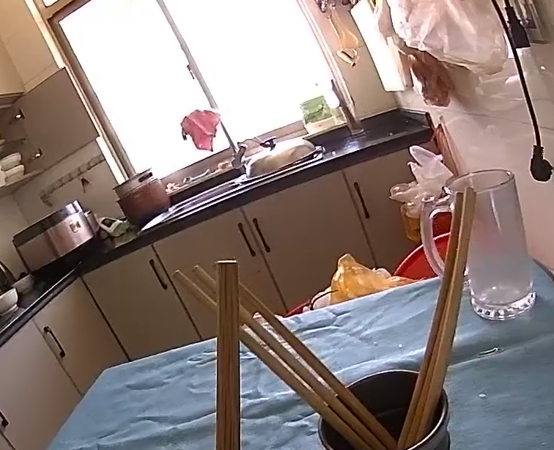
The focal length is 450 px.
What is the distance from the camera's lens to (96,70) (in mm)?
2101

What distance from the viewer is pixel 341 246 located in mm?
1557

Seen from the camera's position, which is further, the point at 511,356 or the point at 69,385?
the point at 69,385

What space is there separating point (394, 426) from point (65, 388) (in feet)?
4.620

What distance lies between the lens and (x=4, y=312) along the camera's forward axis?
1.426 meters

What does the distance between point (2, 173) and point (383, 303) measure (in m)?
1.978

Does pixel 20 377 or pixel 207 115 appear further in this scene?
pixel 207 115

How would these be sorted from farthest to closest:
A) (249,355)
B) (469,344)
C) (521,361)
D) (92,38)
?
(92,38) → (249,355) → (469,344) → (521,361)

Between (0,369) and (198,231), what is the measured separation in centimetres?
82.2

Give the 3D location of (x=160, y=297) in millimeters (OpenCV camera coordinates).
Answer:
(-448, 276, 1683)

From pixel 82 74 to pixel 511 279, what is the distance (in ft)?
7.340

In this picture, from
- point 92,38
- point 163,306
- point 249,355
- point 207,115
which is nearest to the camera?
point 249,355

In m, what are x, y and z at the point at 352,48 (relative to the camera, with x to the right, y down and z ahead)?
(0.317, -0.740, 1.744)

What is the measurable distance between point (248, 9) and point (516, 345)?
1961mm

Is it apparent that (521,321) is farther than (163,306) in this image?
No

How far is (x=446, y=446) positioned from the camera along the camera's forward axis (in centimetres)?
22.6

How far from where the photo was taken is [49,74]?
2011 mm

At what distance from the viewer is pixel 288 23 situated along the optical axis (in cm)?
195.2

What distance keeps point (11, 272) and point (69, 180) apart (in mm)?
553

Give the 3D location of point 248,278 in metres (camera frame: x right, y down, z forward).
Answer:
(-0.105, 0.194, 1.630)

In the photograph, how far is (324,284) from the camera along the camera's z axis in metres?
1.604

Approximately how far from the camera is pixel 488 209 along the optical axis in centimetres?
43.0

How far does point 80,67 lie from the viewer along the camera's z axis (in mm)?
2096
